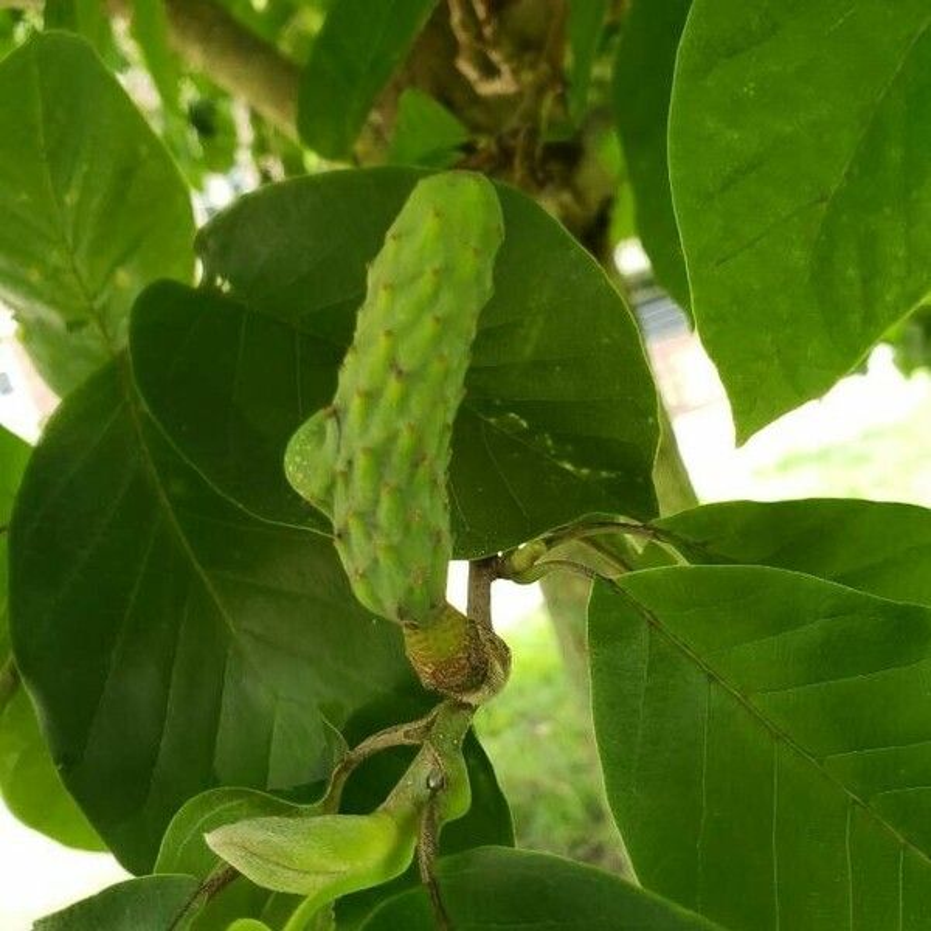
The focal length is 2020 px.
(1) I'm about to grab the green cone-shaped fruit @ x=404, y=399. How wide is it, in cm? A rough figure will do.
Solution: 2
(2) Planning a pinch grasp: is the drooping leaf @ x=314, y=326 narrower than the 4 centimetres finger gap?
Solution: no
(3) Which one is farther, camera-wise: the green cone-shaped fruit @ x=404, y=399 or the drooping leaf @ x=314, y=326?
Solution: drooping leaf
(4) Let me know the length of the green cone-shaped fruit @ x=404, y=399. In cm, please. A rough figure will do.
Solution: 7
